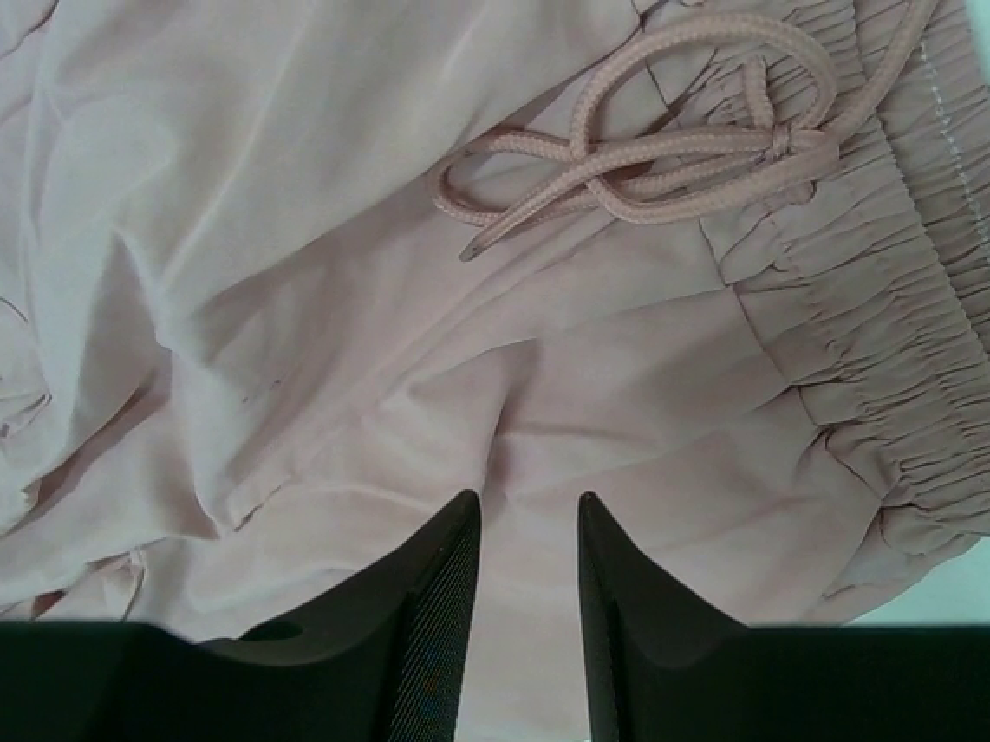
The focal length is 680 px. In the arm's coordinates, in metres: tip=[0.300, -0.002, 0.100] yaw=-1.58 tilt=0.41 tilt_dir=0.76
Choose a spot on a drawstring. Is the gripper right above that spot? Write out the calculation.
Drawstring: pixel (644, 148)
Spot straight below the gripper: (598, 366)
Gap right in the picture ≈ 0.010 m
Gap up in the picture ≈ 0.063 m
Picture right, in the arm's axes = (cos(yaw), sin(yaw)) = (cos(-1.58), sin(-1.58)) = (-0.009, -1.000)
Picture up, in the arm's axes = (-sin(yaw), cos(yaw)) = (1.000, -0.009)
Move = gap right × picture right + gap up × picture up = 0.010 × (-0.009, -1.000) + 0.063 × (1.000, -0.009) = (0.063, -0.011) m
Target = tip + move = (0.300, -0.002) + (0.063, -0.011) = (0.363, -0.013) m
Length of the move = √(0.063² + (-0.011)²) = 0.064 m
Lined up (within 0.02 m)? 0.064 ≥ 0.02, so no
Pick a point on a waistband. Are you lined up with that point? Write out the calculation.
Waistband: pixel (938, 312)
Spot straight below the gripper: (598, 366)
Gap right in the picture ≈ 0.085 m
Gap up in the picture ≈ 0.029 m
Picture right, in the arm's axes = (cos(yaw), sin(yaw)) = (cos(-1.58), sin(-1.58)) = (-0.009, -1.000)
Picture up, in the arm's axes = (-sin(yaw), cos(yaw)) = (1.000, -0.009)
Move = gap right × picture right + gap up × picture up = 0.085 × (-0.009, -1.000) + 0.029 × (1.000, -0.009) = (0.028, -0.085) m
Target = tip + move = (0.300, -0.002) + (0.028, -0.085) = (0.328, -0.087) m
Length of the move = √(0.028² + (-0.085)²) = 0.089 m
Lined up (within 0.02 m)? 0.089 ≥ 0.02, so no
